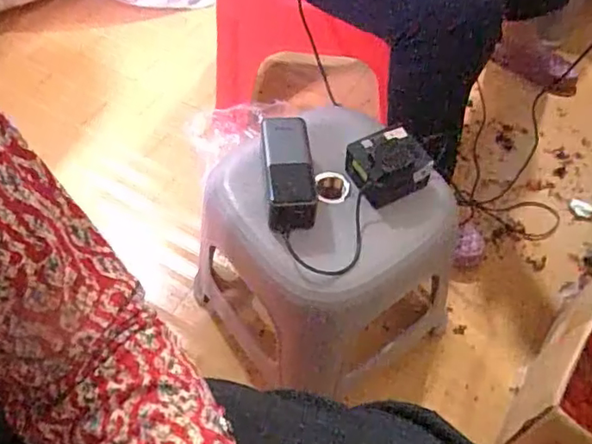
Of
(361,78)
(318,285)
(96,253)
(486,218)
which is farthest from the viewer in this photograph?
(361,78)

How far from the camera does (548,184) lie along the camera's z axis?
109.9cm

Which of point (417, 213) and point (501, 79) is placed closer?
point (417, 213)

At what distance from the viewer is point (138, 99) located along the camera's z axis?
1254 millimetres

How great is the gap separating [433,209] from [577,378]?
15.27 inches

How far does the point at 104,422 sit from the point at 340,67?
3.300 feet

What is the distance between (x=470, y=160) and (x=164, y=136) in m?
0.622

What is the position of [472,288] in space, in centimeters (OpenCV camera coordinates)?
(29.8, 11.0, 96.6)

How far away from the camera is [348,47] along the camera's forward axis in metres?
0.923

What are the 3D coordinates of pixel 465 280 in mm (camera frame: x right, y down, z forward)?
(293, 100, 988)

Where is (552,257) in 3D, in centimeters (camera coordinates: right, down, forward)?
(45.2, 6.1, 100.6)

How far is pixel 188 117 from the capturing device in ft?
3.711

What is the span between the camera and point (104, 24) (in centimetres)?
137.2

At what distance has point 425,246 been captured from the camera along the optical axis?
0.633 meters

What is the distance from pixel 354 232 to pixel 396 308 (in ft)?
0.972

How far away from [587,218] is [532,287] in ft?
0.652

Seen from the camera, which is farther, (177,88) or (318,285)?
(177,88)

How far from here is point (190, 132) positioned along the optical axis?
3.601 ft

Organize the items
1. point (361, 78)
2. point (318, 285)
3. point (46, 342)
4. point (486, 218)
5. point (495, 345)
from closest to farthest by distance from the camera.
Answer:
point (46, 342)
point (318, 285)
point (495, 345)
point (486, 218)
point (361, 78)

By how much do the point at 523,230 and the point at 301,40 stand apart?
528 mm

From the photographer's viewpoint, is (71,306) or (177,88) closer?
(71,306)

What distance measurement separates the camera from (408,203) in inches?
26.18

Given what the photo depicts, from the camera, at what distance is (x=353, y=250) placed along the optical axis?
2.056 ft
